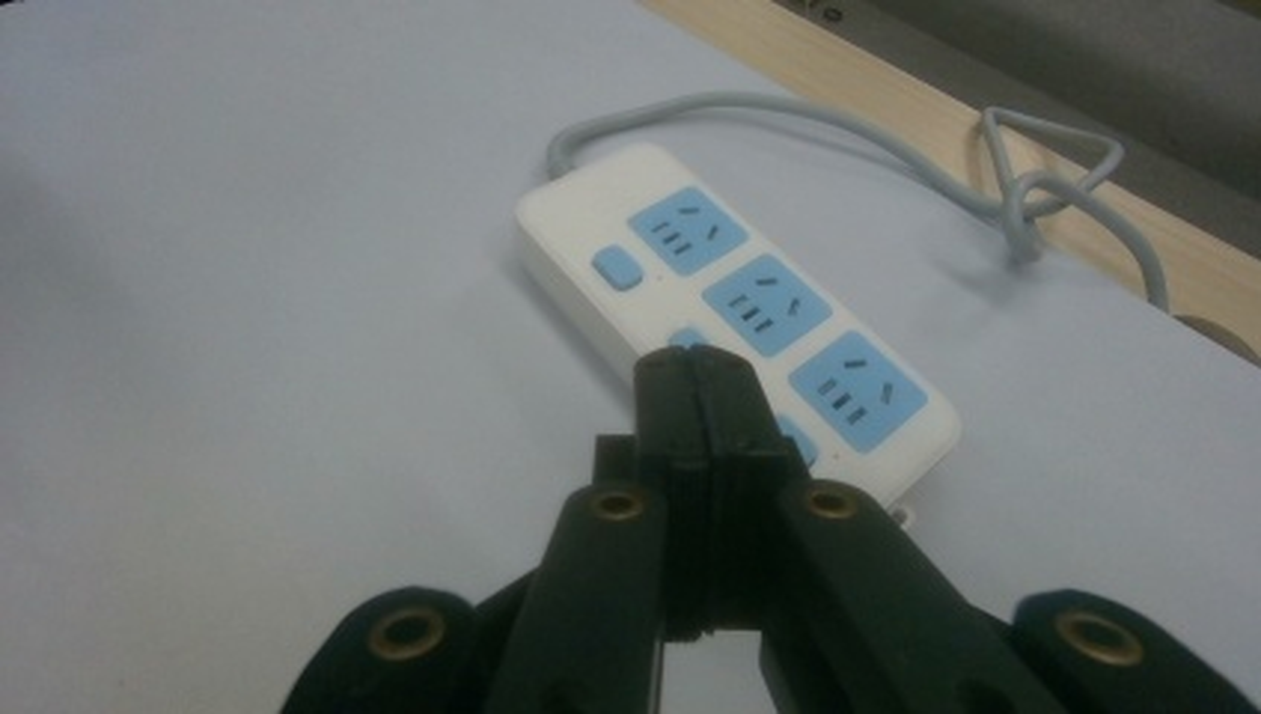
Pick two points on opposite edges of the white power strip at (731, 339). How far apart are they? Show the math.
Actual size ≈ 16.5 cm
Endpoints: (554, 182), (903, 492)
Size in pixels = √((903 − 554)² + (492 − 182)²) = 467 px
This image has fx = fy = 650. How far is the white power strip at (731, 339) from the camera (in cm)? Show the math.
Distance = focal length × actual size ÷ size in pixels = 650 × 16.5 ÷ 467 = 23.0 cm
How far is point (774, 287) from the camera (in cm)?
22.8
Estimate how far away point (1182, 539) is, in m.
0.221
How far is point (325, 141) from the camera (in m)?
0.298
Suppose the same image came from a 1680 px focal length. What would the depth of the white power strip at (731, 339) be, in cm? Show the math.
Distance = focal length × actual size ÷ size in pixels = 1680 × 16.5 ÷ 467 = 59.4 cm
